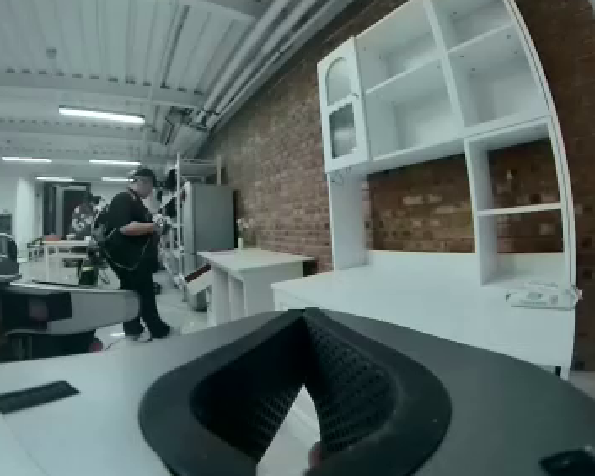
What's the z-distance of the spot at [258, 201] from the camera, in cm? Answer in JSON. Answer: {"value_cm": 259.2}
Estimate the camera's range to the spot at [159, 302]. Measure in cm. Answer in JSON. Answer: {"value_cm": 318.7}
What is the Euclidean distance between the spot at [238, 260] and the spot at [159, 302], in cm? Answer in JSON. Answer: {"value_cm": 198.6}
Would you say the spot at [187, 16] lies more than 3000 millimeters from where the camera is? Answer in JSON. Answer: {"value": false}
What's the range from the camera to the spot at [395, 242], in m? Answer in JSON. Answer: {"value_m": 1.329}
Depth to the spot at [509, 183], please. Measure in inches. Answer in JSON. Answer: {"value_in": 32.3}
